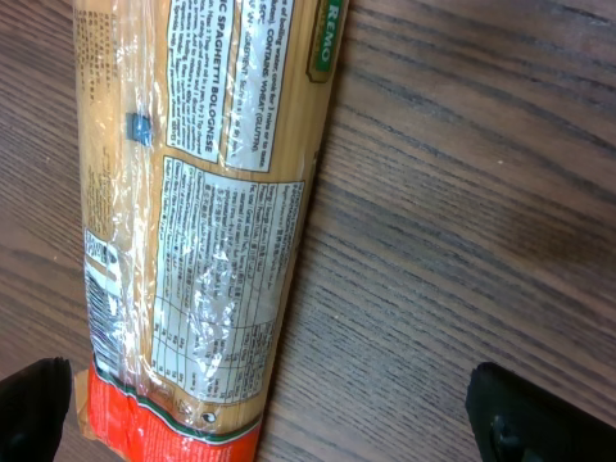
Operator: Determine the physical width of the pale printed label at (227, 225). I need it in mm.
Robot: 41 mm
